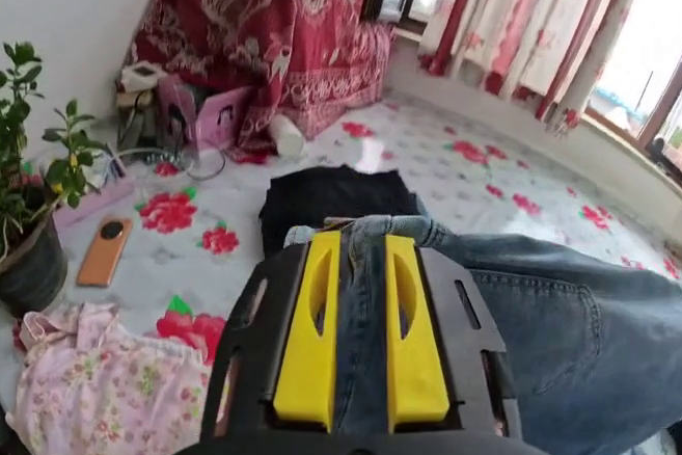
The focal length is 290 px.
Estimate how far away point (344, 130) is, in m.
1.656
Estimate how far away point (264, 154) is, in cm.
127.0
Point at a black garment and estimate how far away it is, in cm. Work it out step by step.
Position in the image: (314, 195)
Edges: (261, 219), (402, 180)
Apparent size = sqrt((402 - 261)^2 + (219 - 180)^2) = 146 px
True size: about 52.0 cm
Distance from the camera = focal length * true size / apparent size = 290 * 52.0 / 146 = 103.3 cm
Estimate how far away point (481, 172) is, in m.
1.749
